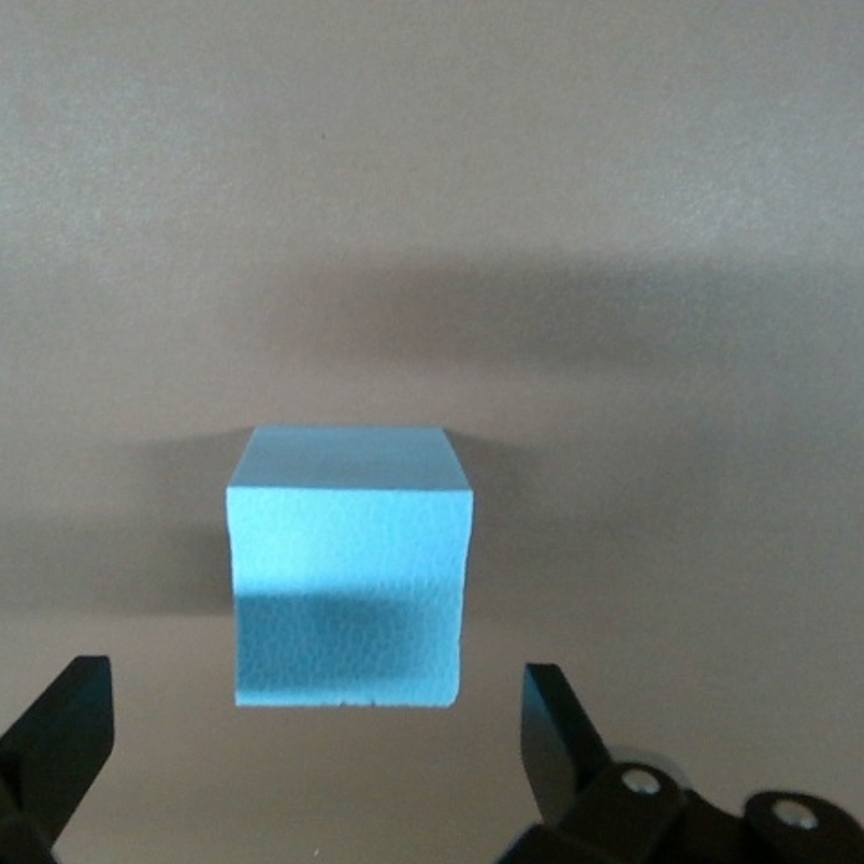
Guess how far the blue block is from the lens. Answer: ~6.3 inches
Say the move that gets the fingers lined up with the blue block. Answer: 0.3 inches to the right, 1.7 inches up
